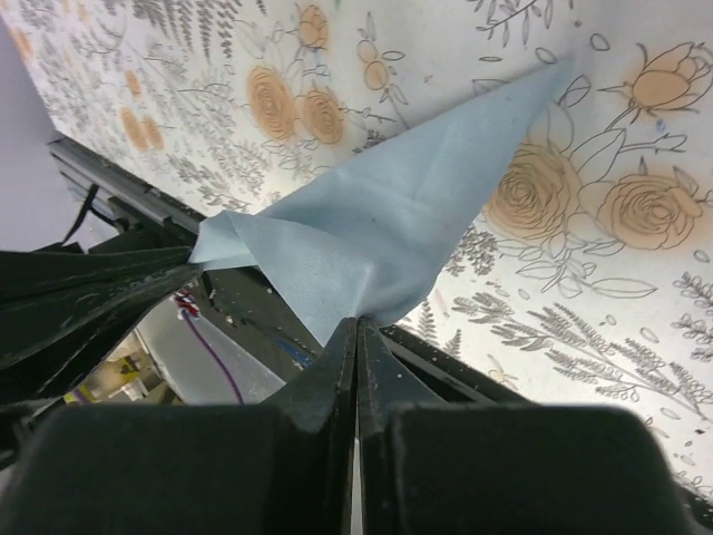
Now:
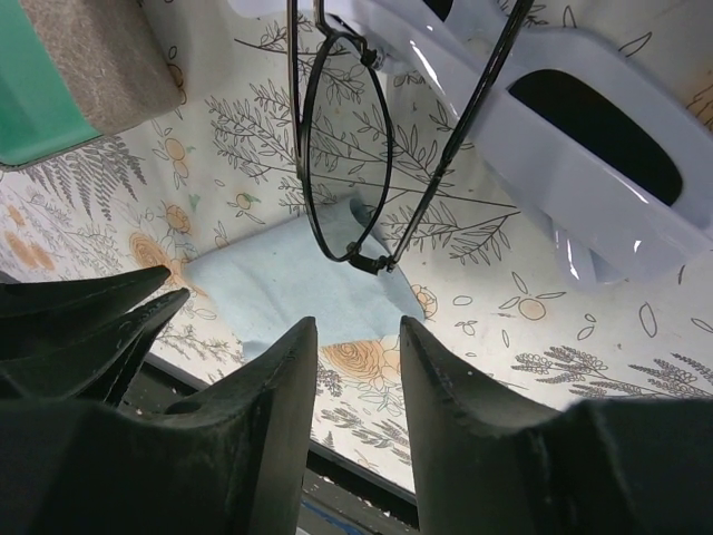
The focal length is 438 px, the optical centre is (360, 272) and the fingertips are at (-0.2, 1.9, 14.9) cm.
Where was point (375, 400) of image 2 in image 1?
[544, 274]
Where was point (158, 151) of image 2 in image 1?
out of view
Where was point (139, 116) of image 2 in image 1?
out of view
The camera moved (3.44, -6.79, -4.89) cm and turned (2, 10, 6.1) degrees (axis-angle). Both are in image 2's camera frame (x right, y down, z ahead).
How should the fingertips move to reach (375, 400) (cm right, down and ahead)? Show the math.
In image 1: (544, 274)
Lens distortion: small
Without the rotation = (544, 274) rotated by (-2, -10, -6.1) degrees = (460, 274)
Parallax in y = 274 - 400 = -126 px
Pixels from centre = 274 - 272 = 2 px
Depth = (focal length * move down - pixels from centre * move ahead) / parallax = (438 * (-6.79) - 2 * (-4.89)) / (-126) = (-2974.02 - (-9.78)) / (-126) = -2964.24 / (-126) = 23.5 cm
Right of the camera = (x - centre x) * depth / focal length = (375 - 360) * 23.5 / 438 = 0.8 cm
Down from the camera = (y - centre y) * depth / focal length = (400 - 272) * 23.5 / 438 = 6.9 cm
Offset = (right, down, depth) - fingertips = (0.8, 6.9, 23.5) - (-0.2, 1.9, 14.9) = (1.0, 5.0, 8.6) cm
Between the fingers? no
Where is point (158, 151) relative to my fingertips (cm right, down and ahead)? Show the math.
In image 1: out of view, so can't triangulate
Estimated depth ~ 21.4 cm
Right of the camera ~ -10.0 cm
Down from the camera ~ -6.0 cm
Offset = (right, down, depth) - fingertips = (-10.0, -6.0, 21.4) - (-0.2, 1.9, 14.9) = (-9.8, -7.9, 6.5) cm
Between the fingers? no
